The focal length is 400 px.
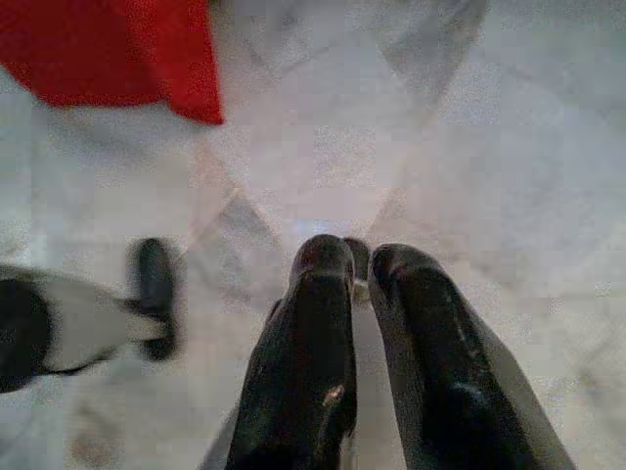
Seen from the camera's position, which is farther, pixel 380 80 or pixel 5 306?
pixel 380 80

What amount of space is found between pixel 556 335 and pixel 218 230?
0.532 metres

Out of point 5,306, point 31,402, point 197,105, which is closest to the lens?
point 5,306

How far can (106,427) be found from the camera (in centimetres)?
65.0

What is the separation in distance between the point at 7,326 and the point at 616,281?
71.4 cm

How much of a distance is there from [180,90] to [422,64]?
352 mm

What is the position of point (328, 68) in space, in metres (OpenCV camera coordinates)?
(0.023, -0.247, 0.604)

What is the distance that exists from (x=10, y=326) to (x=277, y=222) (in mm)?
380

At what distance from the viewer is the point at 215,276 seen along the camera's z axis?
627 millimetres

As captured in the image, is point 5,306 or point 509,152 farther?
point 509,152

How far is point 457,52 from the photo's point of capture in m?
0.584

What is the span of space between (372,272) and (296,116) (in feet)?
1.786

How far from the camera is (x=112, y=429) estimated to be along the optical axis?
649 millimetres

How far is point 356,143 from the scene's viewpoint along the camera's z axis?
602 millimetres

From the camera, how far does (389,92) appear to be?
0.596m

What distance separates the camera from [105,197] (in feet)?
2.095

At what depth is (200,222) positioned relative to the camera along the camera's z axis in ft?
2.056

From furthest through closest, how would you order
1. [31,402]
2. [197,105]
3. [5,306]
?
1. [31,402]
2. [197,105]
3. [5,306]

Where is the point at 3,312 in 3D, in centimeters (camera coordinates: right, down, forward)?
(-21.6, 5.8, 27.5)

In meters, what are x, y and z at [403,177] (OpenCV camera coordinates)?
(0.136, -0.079, 0.595)

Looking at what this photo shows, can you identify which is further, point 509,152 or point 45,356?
point 509,152

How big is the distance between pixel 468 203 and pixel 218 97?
40.4 centimetres

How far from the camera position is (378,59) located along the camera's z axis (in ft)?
1.957
